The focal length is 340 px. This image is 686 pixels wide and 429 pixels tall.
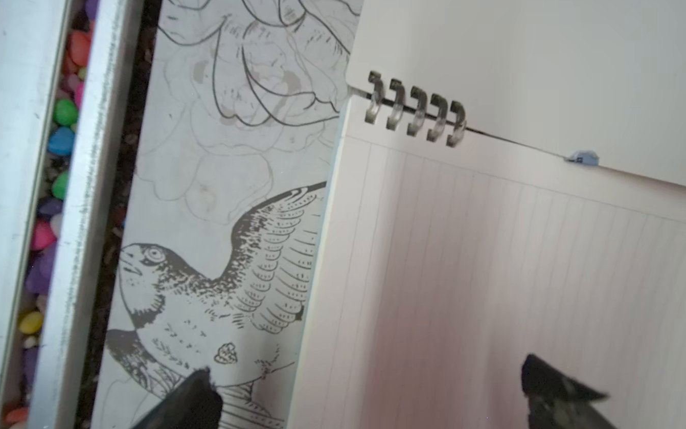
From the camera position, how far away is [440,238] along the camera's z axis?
14.8 centimetres

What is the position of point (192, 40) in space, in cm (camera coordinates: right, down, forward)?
(-5.8, -6.4, 13.7)

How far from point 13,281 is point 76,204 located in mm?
32

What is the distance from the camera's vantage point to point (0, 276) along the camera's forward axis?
5.18 inches

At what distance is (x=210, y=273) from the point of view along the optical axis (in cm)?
14.2

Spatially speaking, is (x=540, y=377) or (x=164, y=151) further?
(x=164, y=151)

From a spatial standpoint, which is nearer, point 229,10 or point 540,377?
point 540,377

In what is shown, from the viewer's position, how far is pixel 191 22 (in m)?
0.136

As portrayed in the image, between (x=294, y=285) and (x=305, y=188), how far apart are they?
0.038 meters

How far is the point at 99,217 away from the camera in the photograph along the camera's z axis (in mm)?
137

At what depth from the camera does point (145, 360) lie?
0.140 m

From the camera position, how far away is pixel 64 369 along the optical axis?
0.446 ft

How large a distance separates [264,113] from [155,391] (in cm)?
10.9

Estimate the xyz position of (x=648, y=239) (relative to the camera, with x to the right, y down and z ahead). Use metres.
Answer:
(0.132, 0.010, 0.139)

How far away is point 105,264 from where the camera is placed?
141 mm

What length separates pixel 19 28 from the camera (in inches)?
5.04

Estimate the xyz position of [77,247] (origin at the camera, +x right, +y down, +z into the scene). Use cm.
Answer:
(-9.5, 1.1, 13.4)

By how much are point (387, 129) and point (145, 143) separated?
9.5 centimetres

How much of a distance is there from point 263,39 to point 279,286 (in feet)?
0.310

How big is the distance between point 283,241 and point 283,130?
0.140ft

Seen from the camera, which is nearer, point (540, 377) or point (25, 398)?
point (540, 377)
